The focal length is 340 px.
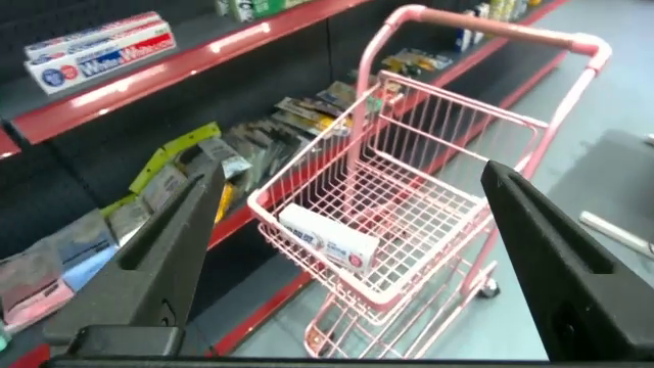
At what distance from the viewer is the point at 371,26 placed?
1.308m

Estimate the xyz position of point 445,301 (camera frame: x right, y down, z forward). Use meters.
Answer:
(0.437, 0.413, 1.196)

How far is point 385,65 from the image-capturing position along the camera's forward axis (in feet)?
4.399

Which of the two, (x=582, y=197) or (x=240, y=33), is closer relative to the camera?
(x=240, y=33)

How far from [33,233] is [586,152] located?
85.38 inches

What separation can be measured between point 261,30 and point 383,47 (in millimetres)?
819

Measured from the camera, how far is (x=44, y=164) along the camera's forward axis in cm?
81.4

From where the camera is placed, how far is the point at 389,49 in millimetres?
1396

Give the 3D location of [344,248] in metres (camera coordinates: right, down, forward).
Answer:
(0.040, 0.113, 0.596)

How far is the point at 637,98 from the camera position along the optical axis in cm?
188.0

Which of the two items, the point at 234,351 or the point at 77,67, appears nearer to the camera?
the point at 77,67

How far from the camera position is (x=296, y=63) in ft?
3.810

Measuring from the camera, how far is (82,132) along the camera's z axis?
0.832 metres

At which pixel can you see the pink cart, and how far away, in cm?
(491, 29), 67.3 cm

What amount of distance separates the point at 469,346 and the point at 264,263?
0.752 meters

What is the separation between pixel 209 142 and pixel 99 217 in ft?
1.109

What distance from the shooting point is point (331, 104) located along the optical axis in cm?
116.9
